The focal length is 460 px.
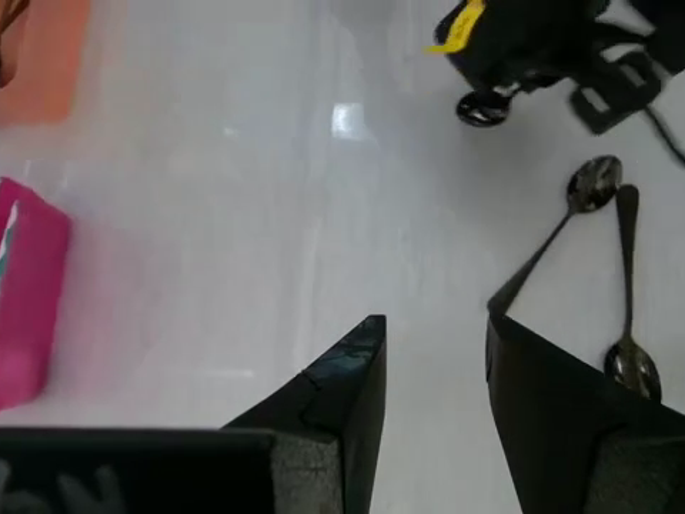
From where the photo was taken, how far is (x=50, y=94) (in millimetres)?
453

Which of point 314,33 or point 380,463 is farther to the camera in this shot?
point 314,33

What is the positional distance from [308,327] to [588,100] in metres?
0.273

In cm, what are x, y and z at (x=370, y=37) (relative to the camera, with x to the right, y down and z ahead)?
(2.8, -21.4, 45.0)

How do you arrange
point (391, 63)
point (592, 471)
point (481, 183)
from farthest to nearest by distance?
point (391, 63)
point (481, 183)
point (592, 471)

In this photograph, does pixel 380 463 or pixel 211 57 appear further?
pixel 211 57

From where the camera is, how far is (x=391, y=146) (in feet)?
1.395

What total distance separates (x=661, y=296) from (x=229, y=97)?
0.432m

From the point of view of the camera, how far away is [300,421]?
61 millimetres

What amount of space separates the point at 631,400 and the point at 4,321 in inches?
16.86

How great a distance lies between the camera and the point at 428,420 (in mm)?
374

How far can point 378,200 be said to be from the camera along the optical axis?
1.366 ft

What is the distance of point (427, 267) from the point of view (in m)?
0.399

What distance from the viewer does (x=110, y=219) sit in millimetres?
445

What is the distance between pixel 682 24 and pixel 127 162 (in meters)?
0.440

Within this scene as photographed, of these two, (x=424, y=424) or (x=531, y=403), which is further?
(x=424, y=424)

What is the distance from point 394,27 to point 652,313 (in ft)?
1.165

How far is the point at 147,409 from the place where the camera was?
406 millimetres

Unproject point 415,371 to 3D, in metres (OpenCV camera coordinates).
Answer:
(0.062, 0.096, 0.383)

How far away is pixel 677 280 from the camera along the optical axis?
0.368m

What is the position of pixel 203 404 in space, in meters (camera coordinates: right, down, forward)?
(-0.116, 0.124, 0.401)

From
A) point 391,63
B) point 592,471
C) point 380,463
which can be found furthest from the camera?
point 391,63

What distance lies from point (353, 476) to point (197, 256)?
383 mm
